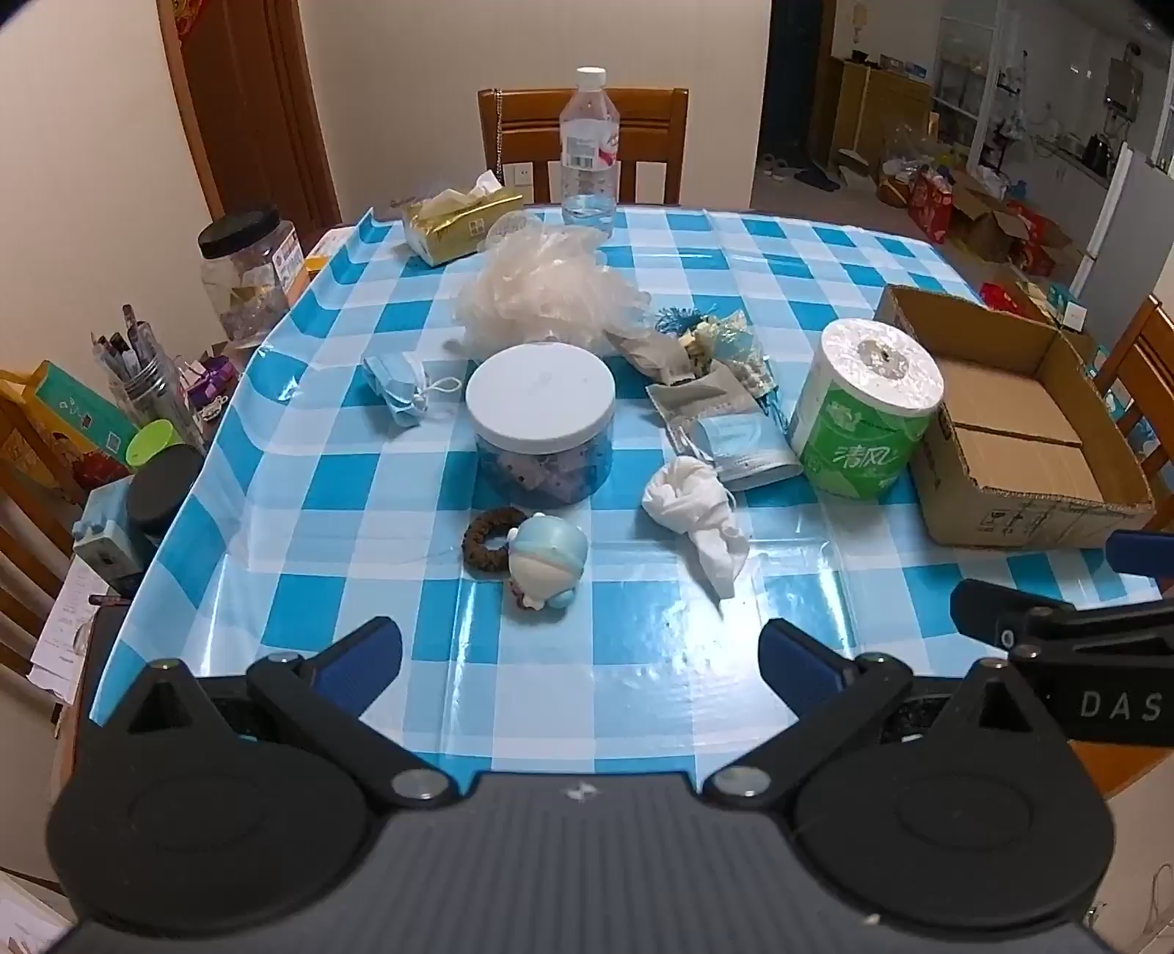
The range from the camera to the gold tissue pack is 0.58 m.
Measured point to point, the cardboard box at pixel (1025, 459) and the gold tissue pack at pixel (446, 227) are 0.67 m apart.
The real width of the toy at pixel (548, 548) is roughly 0.05 m.
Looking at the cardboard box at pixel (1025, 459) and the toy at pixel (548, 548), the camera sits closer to the toy.
